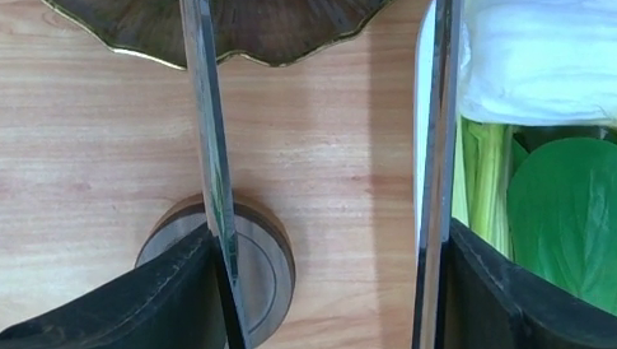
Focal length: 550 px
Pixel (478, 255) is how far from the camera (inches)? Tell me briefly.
Along the camera's viewing axis, pixel (478, 255) is 4.3 in out.
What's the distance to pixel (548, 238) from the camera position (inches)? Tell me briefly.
Seen from the camera, pixel (548, 238) lies at a depth of 11.2 in.
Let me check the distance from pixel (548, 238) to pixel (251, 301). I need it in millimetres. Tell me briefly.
Pixel (251, 301) lies at a distance from pixel (548, 238) of about 168 mm.
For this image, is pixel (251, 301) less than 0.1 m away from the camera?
No.
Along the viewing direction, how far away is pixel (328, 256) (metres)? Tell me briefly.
The range from the camera to pixel (328, 256) is 0.349 m.
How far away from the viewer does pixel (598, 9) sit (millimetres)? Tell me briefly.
Pixel (598, 9) lies at roughly 238 mm from the camera.
